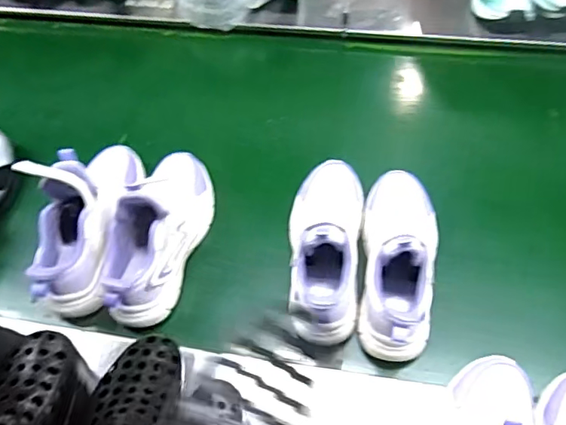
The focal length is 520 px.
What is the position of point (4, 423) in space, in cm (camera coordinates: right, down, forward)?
(-22.2, 16.8, 42.2)

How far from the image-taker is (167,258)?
652 millimetres

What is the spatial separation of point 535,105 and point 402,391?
1.705 feet

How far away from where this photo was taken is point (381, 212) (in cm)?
67.9

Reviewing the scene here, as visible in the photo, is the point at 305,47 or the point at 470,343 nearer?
the point at 470,343

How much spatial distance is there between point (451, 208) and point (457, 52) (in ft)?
0.894

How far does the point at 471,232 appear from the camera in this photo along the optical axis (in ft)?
2.678

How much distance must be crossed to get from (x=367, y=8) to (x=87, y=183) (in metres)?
0.535

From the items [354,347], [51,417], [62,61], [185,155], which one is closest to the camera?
[51,417]

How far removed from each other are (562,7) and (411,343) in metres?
0.545

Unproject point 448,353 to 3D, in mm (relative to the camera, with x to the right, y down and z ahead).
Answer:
(257, 220, 804)

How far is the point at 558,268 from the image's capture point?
0.760m

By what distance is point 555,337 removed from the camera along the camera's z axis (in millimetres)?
750

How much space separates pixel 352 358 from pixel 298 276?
13.6 cm

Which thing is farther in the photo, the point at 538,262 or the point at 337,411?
the point at 538,262

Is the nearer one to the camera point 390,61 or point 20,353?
point 20,353

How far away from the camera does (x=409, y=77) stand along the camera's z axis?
90.1 centimetres

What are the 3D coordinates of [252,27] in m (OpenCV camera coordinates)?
(-0.052, -0.321, 0.915)

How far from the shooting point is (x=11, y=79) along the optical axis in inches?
36.78

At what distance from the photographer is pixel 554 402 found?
20.39 inches

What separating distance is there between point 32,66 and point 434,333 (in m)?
0.831

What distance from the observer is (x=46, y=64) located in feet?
3.114

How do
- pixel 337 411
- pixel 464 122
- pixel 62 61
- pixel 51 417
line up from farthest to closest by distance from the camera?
pixel 62 61
pixel 464 122
pixel 337 411
pixel 51 417
